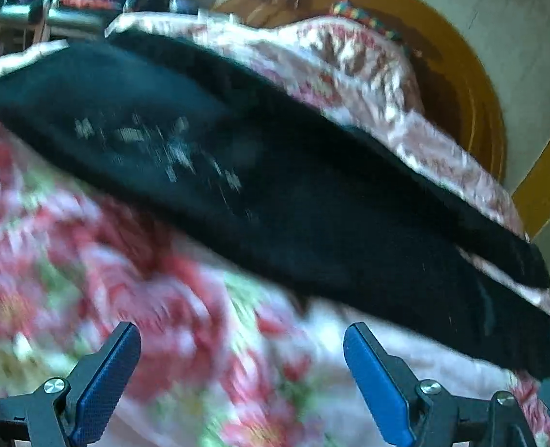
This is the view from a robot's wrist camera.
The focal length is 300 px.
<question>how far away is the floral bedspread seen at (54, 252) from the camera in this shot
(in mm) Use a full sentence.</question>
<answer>The floral bedspread seen at (54, 252) lies at roughly 124 millimeters from the camera.</answer>
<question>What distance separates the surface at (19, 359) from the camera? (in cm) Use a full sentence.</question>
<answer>Seen from the camera, the surface at (19, 359) lies at a depth of 9.0 centimeters.</answer>
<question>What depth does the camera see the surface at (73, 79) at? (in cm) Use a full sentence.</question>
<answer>Seen from the camera, the surface at (73, 79) lies at a depth of 18.8 centimeters.</answer>
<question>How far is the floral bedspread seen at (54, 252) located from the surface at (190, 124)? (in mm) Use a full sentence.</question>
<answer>The direct distance between the floral bedspread seen at (54, 252) and the surface at (190, 124) works out to 154 millimeters.</answer>
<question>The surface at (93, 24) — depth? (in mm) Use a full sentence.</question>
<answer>In this image, the depth of the surface at (93, 24) is roughly 1068 millimeters.</answer>
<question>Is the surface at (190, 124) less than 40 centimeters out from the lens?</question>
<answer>Yes</answer>
